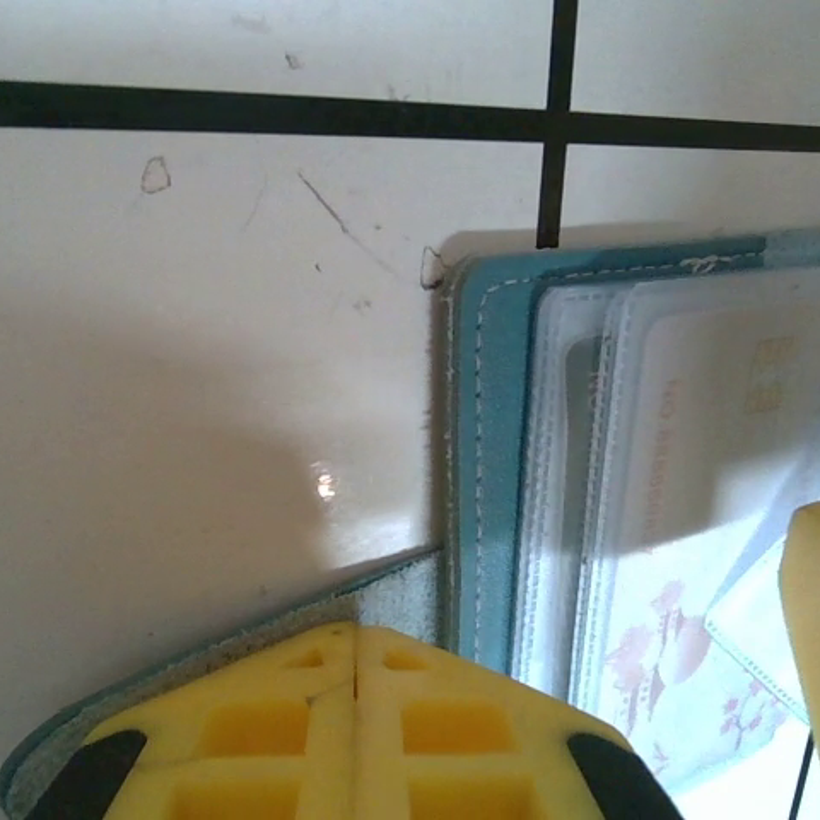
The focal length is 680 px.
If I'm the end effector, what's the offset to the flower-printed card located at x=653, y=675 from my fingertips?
Right: 0.050 metres; down: 0.016 metres; forward: 0.012 metres.

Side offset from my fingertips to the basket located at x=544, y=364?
Not in the image.

